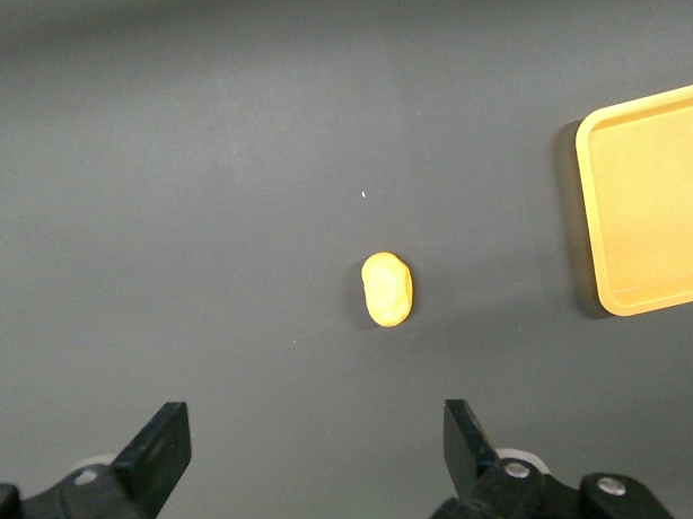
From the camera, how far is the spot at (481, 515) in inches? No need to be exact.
3 inches
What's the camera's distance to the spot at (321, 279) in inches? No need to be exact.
23 inches
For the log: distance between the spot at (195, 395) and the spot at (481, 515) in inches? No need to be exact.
24 inches
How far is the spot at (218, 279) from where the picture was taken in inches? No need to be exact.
23 inches
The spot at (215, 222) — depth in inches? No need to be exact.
23 inches
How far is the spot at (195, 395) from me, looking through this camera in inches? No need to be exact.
24 inches
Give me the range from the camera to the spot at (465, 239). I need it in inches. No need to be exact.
23 inches
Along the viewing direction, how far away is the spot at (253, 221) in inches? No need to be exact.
23 inches
